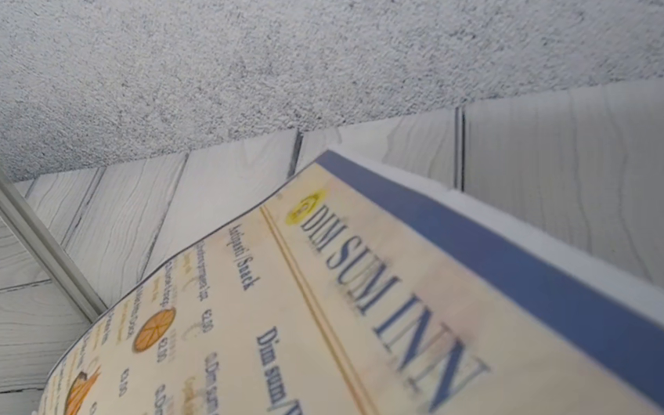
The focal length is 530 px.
distance camera the spot at (239, 63)
Roughly is fine.
46 cm
distance camera the spot at (154, 208)
Roughly is fine.
50 cm
distance camera the spot at (373, 10)
Roughly is fine.
40 cm
distance camera the spot at (284, 86)
Roughly is fine.
46 cm
distance camera the spot at (30, 70)
Roughly is fine.
51 cm
distance camera the spot at (651, 9)
Roughly is fine.
36 cm
